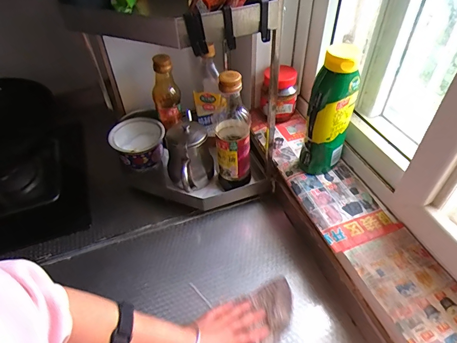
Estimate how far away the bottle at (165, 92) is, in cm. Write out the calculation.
Edges: (154, 55), (175, 123)
True size ≈ 16.3 cm
Apparent size = √((175 - 154)² + (123 - 55)²) = 71 px
Focal length ≈ 330 px
Distance from the camera = focal length × true size / apparent size = 330 × 16.3 / 71 = 75.8 cm
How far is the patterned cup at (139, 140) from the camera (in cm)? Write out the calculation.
Edges: (107, 138), (164, 138)
True size ≈ 13.4 cm
Apparent size = 164 - 107 = 57 px
Distance from the camera = focal length × true size / apparent size = 330 × 13.4 / 57 = 77.6 cm
